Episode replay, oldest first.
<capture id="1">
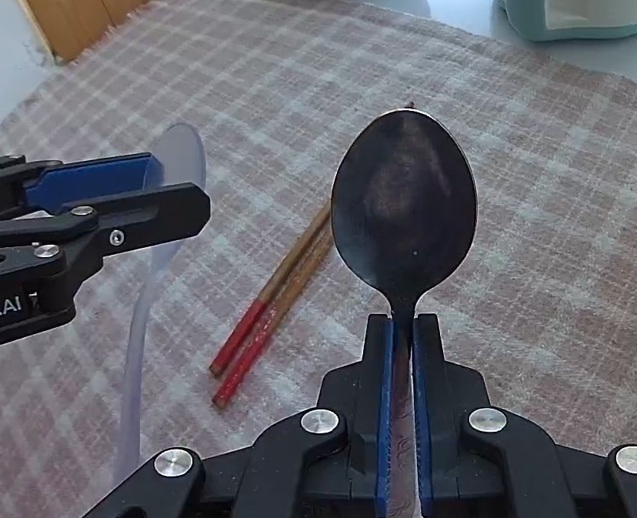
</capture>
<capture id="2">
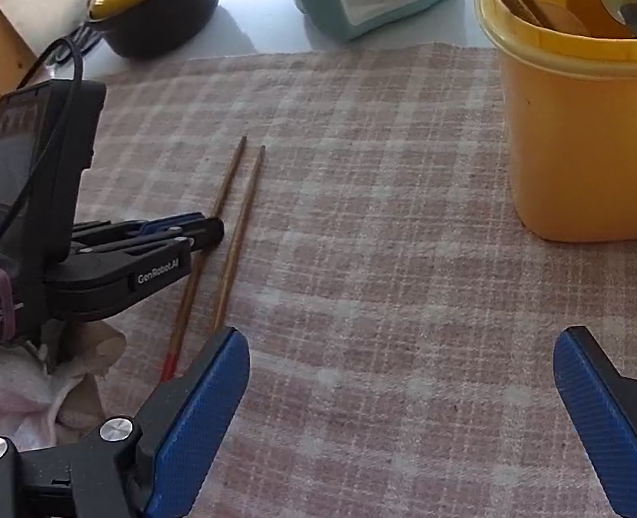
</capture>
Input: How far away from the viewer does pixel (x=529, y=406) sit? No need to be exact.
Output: 202 millimeters or so.
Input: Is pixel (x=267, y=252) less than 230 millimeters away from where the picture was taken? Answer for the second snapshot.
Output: No.
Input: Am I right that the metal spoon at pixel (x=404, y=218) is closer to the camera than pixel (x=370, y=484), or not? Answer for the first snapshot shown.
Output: No.
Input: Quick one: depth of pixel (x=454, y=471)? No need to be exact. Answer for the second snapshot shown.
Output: The depth is 200 millimeters.
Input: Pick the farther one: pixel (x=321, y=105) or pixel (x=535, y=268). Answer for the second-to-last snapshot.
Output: I'd go with pixel (x=321, y=105).
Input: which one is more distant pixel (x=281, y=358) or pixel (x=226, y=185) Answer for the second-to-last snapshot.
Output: I'd go with pixel (x=226, y=185).
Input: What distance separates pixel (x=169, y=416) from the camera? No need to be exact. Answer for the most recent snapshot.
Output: It's 88 millimeters away.
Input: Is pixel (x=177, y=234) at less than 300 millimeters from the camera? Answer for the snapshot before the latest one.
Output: Yes.
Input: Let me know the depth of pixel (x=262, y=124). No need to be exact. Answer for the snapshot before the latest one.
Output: Its depth is about 348 millimeters.
